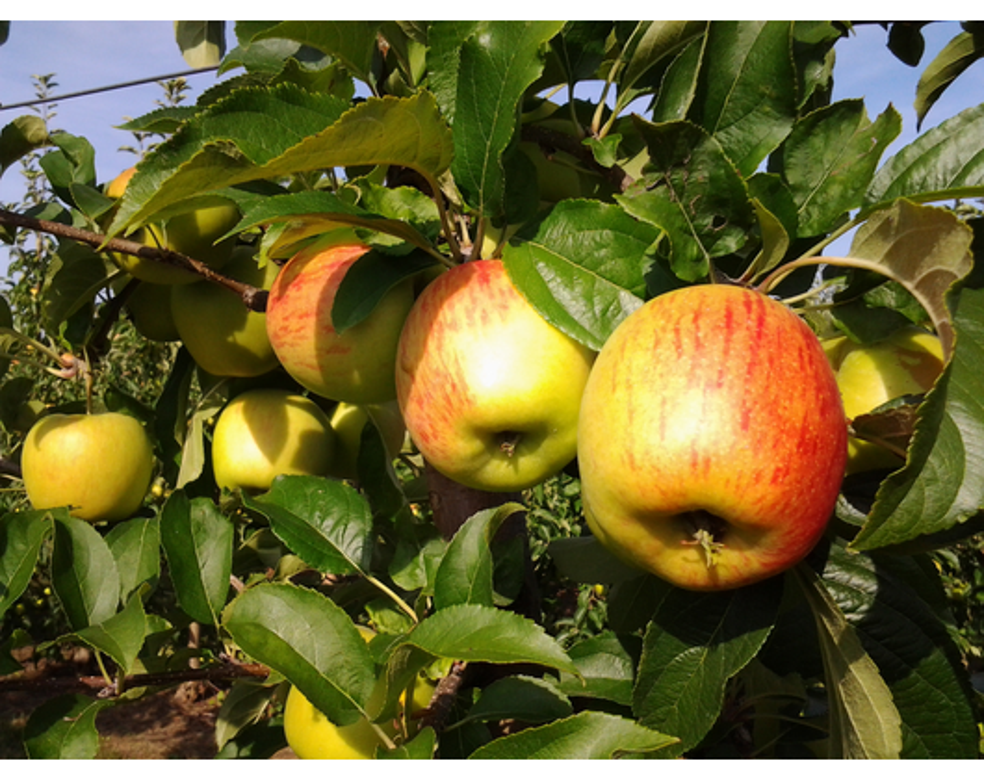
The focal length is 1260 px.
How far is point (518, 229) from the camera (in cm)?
41.7
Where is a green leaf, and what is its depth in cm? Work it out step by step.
Pixel: (284, 143)
Opposite edges: (136, 173), (440, 117)
Size in pixels = √((440 - 136)² + (173 - 117)²) = 309 px
Real size ≈ 8.8 cm
Depth = focal length · real size / size in pixels = 1260 · 8.8 / 309 = 35.9 cm
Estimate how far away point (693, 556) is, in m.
0.356
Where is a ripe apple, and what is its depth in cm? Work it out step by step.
Pixel: (712, 437)
Opposite edges: (704, 589), (719, 285)
Size in pixels = √((719 - 704)² + (589 - 285)²) = 304 px
Real size ≈ 8.3 cm
Depth = focal length · real size / size in pixels = 1260 · 8.3 / 304 = 34.4 cm
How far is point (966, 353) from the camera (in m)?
0.335
